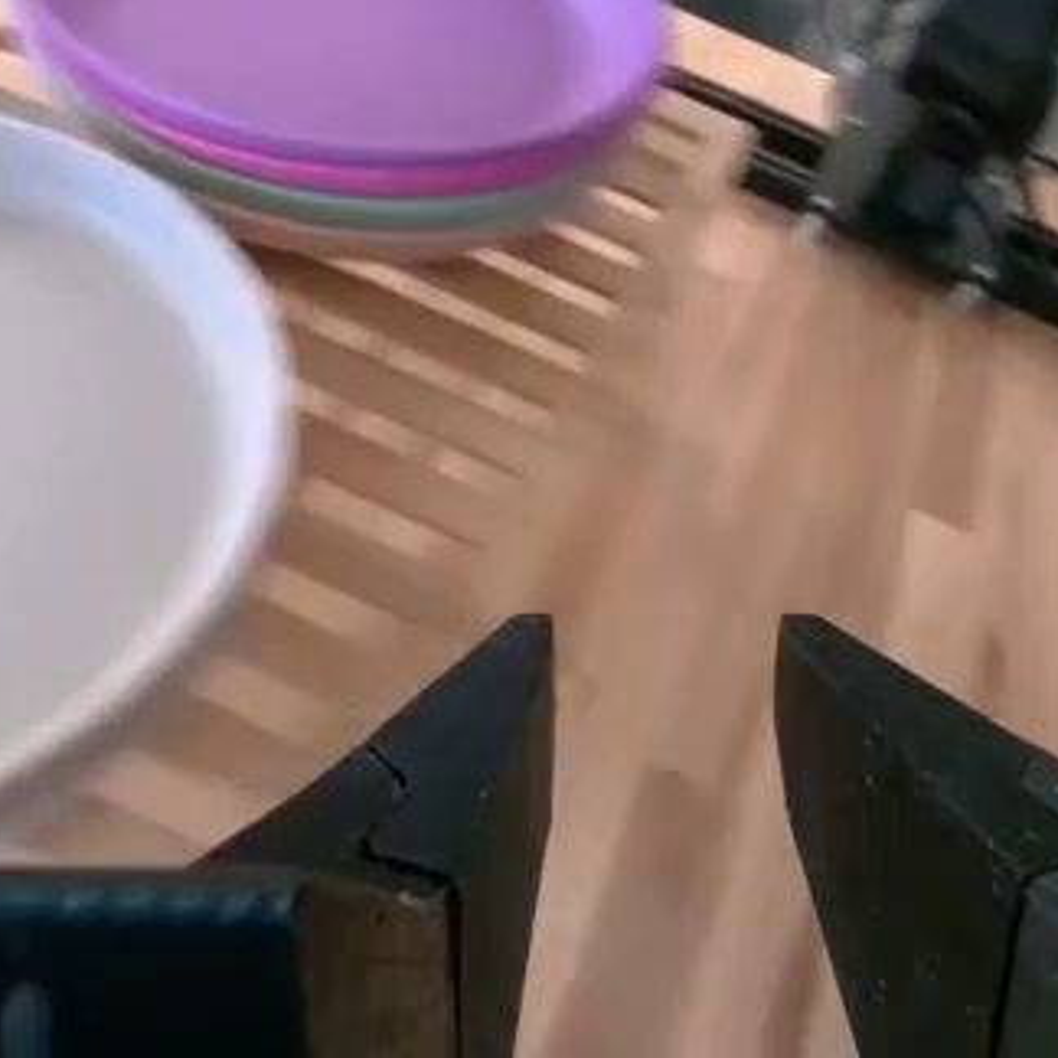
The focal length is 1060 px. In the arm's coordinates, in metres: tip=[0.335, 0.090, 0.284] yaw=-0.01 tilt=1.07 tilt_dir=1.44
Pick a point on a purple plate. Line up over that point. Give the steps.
Purple plate: at (354, 24)
Spot straight below the gripper: (493, 999)
Offset right in the image ≈ -0.068 m
Offset up in the image ≈ 0.272 m
Image right, in the arm's axes = (cos(yaw), sin(yaw)) = (cos(-0.01), sin(-0.01)) = (1.000, -0.010)
Image up, in the arm's axes = (-sin(yaw), cos(yaw)) = (0.010, 1.000)
Move = offset right × image right + offset up × image up = -0.068 × (1.000, -0.010) + 0.272 × (0.010, 1.000) = (-0.065, 0.273) m
Target = tip + move = (0.335, 0.090) + (-0.065, 0.273) = (0.270, 0.363) m
Length of the move = √((-0.065)² + 0.273²) = 0.281 m
Lined up already (within 0.02 m)? 0.281 ≥ 0.02, so no
